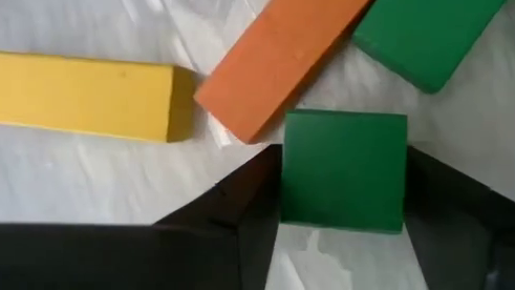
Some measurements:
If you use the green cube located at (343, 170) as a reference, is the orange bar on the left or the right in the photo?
left

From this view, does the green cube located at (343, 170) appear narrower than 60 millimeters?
yep

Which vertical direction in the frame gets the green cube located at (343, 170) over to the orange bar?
up

